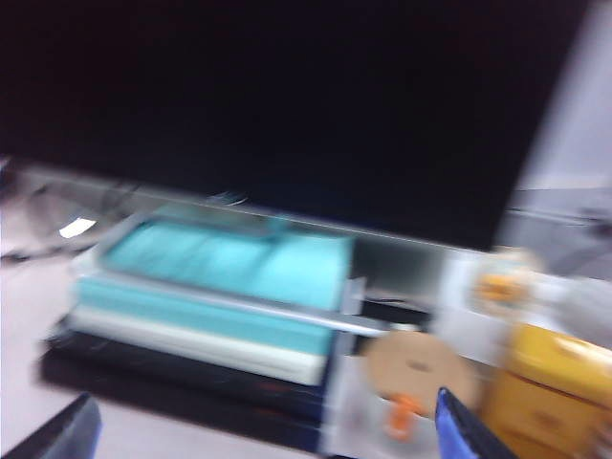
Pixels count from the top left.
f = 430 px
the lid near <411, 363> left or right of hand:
right
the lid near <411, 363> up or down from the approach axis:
down
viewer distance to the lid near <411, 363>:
42.2 centimetres
